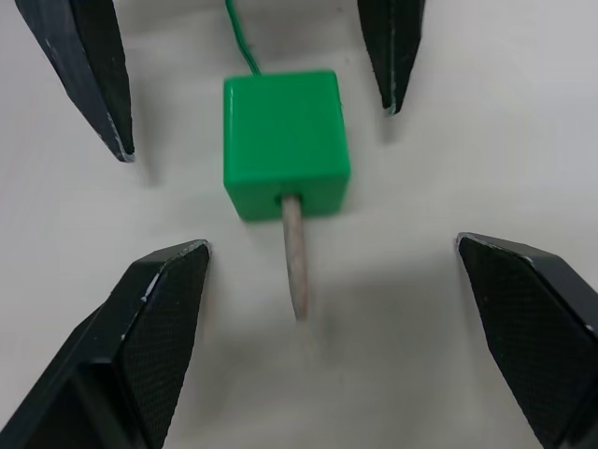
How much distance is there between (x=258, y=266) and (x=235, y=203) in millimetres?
19

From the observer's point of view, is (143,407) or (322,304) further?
(322,304)

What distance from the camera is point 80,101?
3.60 inches

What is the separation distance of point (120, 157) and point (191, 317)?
0.152ft

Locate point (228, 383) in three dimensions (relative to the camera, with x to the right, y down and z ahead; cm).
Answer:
(-1.8, 4.1, 9.3)

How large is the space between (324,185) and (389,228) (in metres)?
0.027

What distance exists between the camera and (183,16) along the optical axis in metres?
0.125

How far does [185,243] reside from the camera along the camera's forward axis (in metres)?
0.101

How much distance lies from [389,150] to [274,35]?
0.057 m

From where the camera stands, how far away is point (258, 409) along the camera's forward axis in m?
0.091

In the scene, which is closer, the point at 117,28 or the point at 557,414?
the point at 557,414

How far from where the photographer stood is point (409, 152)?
0.364 feet

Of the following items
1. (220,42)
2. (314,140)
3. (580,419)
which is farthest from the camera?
(220,42)

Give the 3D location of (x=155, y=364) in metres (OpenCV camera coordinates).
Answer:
(-0.026, 0.026, 0.066)

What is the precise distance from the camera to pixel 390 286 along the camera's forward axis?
101mm

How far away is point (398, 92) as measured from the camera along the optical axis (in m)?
0.094

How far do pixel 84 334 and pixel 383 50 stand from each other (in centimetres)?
9.1

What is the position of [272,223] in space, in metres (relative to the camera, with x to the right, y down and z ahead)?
(-0.008, 0.000, 0.107)

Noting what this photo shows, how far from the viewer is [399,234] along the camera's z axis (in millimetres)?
105

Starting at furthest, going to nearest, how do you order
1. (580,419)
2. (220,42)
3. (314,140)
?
(220,42), (314,140), (580,419)

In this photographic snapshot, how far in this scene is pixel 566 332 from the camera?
0.201ft

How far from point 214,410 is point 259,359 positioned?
1.6cm
